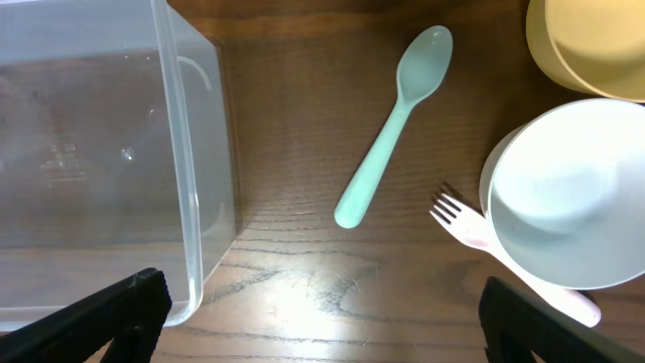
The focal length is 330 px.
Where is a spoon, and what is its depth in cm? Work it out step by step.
Location: (424, 62)
Endpoints: (335, 219), (445, 28)
Apparent size = sqrt((445 - 335)^2 + (219 - 28)^2) = 220 px
Real size ≈ 15.9 cm
Depth = focal length * real size / apparent size = 330 * 15.9 / 220 = 23.9 cm
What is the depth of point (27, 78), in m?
0.267
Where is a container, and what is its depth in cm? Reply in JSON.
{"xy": [117, 208], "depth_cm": 27.7}
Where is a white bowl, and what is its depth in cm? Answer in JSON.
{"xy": [562, 180], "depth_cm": 24.3}
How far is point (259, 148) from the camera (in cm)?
26.0
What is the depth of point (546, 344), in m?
0.066
